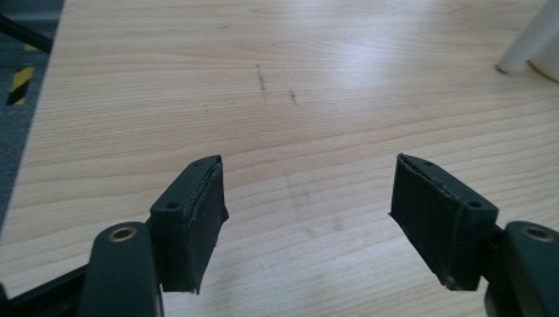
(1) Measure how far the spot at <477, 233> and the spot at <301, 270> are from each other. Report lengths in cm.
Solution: 9.2cm.
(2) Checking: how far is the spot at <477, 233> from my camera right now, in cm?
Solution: 6.9cm.
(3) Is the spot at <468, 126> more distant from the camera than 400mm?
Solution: No.
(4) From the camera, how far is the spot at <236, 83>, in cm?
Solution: 21.7cm.
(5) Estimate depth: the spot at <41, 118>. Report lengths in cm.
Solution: 18.0cm.
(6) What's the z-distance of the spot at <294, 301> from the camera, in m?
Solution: 0.135m.
